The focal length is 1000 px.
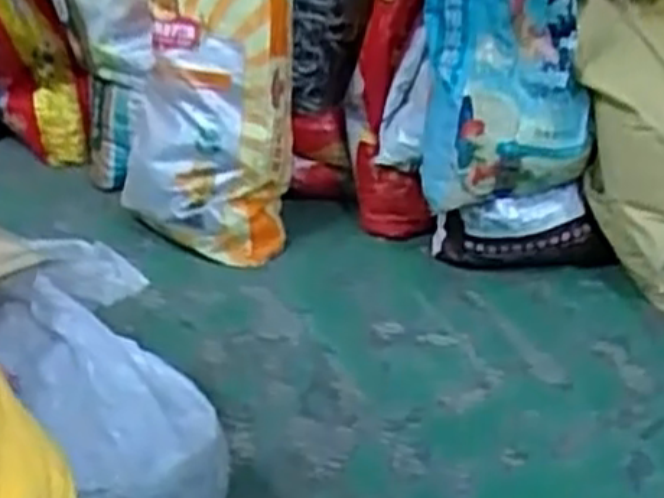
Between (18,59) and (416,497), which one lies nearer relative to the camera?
(416,497)

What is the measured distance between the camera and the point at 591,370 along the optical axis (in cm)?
145.1

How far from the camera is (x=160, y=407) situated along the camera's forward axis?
4.067ft

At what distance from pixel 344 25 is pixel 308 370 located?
0.84 meters

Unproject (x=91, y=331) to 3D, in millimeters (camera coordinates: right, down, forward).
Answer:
(-312, 107, 1312)

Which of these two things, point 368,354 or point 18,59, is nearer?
point 368,354

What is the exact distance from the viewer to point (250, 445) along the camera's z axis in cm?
146.8

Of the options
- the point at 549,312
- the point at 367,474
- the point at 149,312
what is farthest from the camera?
the point at 149,312

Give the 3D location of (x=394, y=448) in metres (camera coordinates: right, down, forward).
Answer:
(0.088, 0.279, 1.391)

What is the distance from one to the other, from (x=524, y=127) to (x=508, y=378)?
382 mm

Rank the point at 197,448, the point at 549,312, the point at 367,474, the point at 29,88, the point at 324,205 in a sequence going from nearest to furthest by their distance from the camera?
1. the point at 197,448
2. the point at 367,474
3. the point at 549,312
4. the point at 324,205
5. the point at 29,88

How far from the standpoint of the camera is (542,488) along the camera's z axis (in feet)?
4.23

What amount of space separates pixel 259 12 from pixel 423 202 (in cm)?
43.7

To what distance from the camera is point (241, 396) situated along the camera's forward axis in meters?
1.60

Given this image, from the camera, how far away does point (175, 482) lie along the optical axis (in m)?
1.16

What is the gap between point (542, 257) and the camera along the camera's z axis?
65.04 inches

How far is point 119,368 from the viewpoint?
1253 mm

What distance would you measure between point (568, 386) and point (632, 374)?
0.10 meters

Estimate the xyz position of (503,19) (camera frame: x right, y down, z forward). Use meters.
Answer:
(0.255, -0.342, 1.499)

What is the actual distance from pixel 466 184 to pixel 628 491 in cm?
57.5

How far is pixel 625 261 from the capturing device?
153.2cm

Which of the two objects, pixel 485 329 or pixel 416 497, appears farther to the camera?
pixel 485 329

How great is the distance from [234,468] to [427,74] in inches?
26.69
